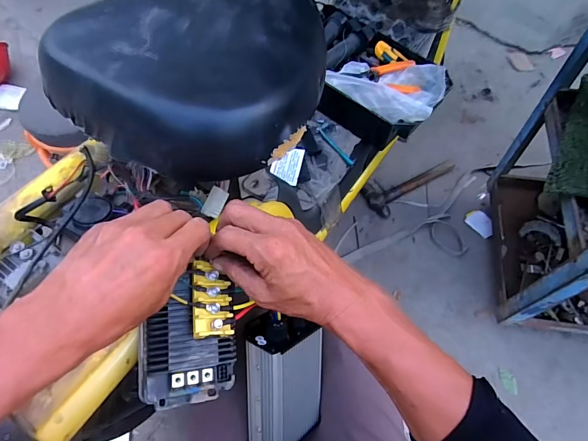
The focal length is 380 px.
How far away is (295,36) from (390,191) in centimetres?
72.7

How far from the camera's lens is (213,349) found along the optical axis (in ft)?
1.221

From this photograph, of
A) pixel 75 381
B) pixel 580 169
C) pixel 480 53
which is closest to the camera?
pixel 75 381

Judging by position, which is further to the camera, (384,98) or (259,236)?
(384,98)

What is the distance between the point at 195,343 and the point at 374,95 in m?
0.525

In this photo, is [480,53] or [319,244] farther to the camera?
[480,53]

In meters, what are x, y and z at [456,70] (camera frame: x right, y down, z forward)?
(0.574, -0.528, 1.326)

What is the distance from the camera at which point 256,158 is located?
359 millimetres

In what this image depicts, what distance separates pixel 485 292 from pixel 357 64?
0.643 metres

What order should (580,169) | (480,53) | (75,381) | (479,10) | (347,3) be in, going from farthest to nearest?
1. (479,10)
2. (480,53)
3. (347,3)
4. (580,169)
5. (75,381)

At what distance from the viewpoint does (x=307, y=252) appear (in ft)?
1.076

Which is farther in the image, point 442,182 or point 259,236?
point 442,182

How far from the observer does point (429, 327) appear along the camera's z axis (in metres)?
0.919

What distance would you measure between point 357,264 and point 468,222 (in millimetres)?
332

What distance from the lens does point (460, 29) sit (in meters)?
1.373

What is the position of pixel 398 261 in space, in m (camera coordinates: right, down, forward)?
(0.281, 0.110, 1.009)

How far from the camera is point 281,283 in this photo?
1.041 feet

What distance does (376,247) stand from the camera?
1.025 metres

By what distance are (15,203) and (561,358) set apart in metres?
1.088

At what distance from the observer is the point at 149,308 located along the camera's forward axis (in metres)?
0.289

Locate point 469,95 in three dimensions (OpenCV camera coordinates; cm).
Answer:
(58.0, -41.4, 124.2)

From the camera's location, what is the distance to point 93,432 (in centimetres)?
57.7

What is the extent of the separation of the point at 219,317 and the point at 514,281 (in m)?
0.787
